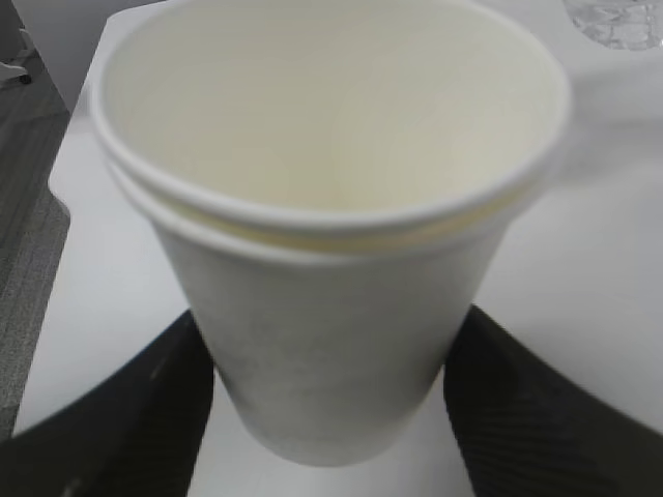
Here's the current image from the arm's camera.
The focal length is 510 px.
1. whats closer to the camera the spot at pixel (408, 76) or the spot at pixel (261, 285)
Weighing the spot at pixel (408, 76) against the spot at pixel (261, 285) for camera distance, the nearer is the spot at pixel (261, 285).
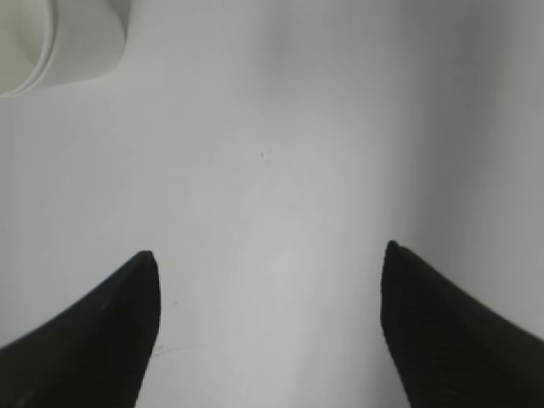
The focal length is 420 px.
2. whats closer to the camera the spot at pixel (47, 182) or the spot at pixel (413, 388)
Weighing the spot at pixel (47, 182) against the spot at pixel (413, 388) for camera distance, the nearer is the spot at pixel (413, 388).
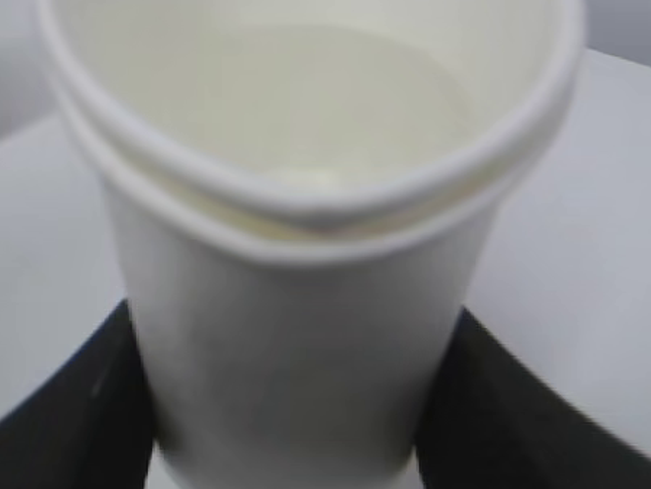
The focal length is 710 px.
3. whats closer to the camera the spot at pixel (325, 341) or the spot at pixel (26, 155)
Weighing the spot at pixel (325, 341) against the spot at pixel (26, 155) for camera distance, the nearer is the spot at pixel (325, 341).
